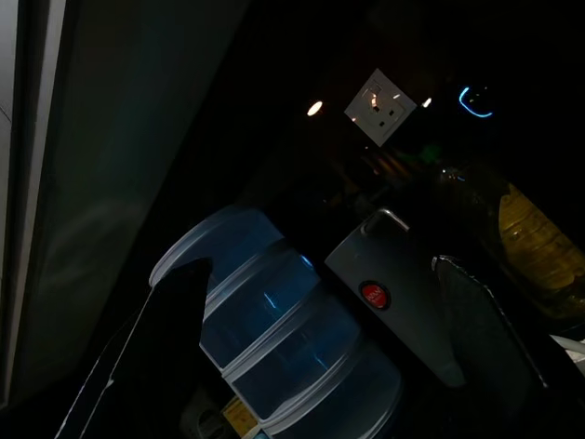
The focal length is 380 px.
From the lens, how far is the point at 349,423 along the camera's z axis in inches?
22.34

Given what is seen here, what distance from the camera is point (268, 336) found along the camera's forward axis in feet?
1.912

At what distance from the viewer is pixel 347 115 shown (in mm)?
620

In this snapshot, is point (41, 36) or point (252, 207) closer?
point (41, 36)

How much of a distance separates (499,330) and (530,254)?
46.6 cm

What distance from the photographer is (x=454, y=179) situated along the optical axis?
0.511 m

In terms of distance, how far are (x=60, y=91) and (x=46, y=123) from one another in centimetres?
4.4

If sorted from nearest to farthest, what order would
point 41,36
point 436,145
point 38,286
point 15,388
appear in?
point 41,36
point 436,145
point 38,286
point 15,388

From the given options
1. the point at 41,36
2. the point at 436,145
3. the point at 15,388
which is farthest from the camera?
the point at 15,388

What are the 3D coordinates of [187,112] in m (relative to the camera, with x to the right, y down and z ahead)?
(-0.208, -0.215, 0.745)

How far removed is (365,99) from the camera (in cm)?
59.2

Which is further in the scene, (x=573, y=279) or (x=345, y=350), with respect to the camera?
(x=345, y=350)

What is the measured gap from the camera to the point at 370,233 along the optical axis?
1.676 feet

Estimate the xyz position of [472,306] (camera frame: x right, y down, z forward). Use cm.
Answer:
(4.1, 2.0, 8.6)

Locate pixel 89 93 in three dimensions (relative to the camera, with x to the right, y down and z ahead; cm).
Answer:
(-27.0, -16.8, 49.9)

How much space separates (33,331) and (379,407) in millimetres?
809

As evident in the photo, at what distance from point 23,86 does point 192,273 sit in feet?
1.541

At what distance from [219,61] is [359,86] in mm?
285

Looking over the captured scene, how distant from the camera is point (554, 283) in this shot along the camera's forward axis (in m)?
0.455

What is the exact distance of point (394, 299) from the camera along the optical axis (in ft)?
1.677

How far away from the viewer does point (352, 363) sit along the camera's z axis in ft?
1.968

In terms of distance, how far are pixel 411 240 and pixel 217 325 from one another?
0.325 m
